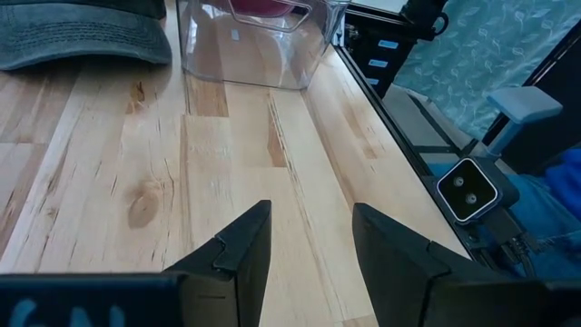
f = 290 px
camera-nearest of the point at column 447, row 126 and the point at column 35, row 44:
the point at column 35, row 44
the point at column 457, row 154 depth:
81.7 in
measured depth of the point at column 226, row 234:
3.0 in
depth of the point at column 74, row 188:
7.6 in
